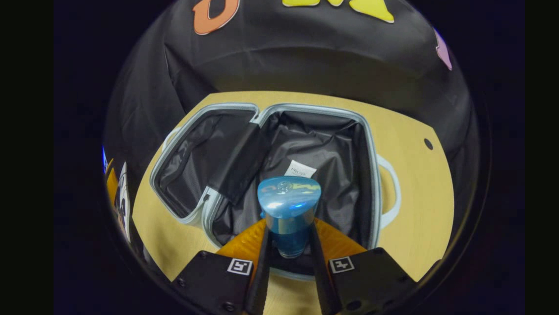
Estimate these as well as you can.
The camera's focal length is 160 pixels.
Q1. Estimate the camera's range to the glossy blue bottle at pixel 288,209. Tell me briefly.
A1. Looks like 0.087 metres.

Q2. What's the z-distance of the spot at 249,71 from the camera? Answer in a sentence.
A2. The spot at 249,71 sits about 0.516 metres away.

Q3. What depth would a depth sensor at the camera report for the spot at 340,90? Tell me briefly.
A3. 0.549 metres, roughly.

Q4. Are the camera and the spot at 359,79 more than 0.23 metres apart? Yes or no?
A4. Yes.

